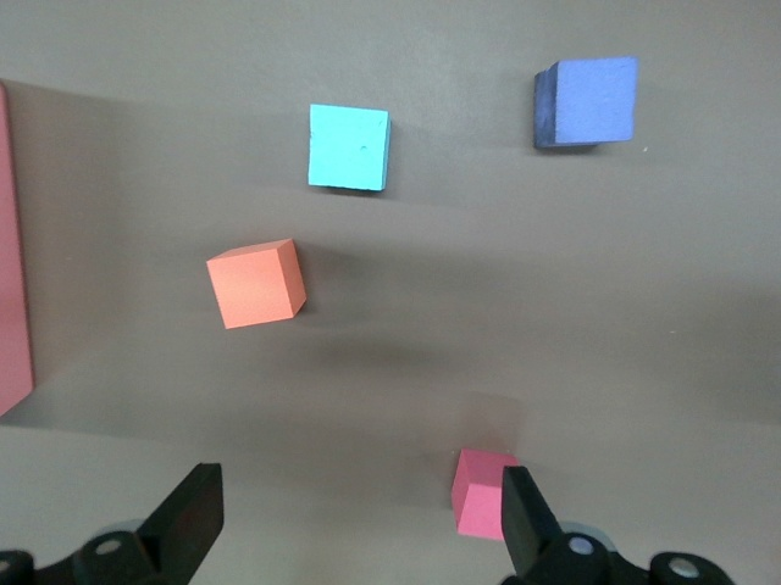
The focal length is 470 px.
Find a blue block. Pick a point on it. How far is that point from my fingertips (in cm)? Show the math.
Where the fingertips would meet: pixel (364, 476), depth: about 16.4 cm
Blue block: pixel (583, 96), depth: about 34.7 cm
Ahead = object depth - fingertip depth = 34.7 - 16.4 = 18.3 cm
Right of the fingertips: about 15.0 cm
Down from the fingertips: about -21.1 cm
Straight-line distance = sqrt(ahead^2 + right^2 + down^2) = sqrt(18.3^2 + 15.0^2 + (-21.1)^2) = 31.7 cm
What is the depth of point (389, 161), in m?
0.42
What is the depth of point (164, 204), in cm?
42.9
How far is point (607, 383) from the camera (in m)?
0.48
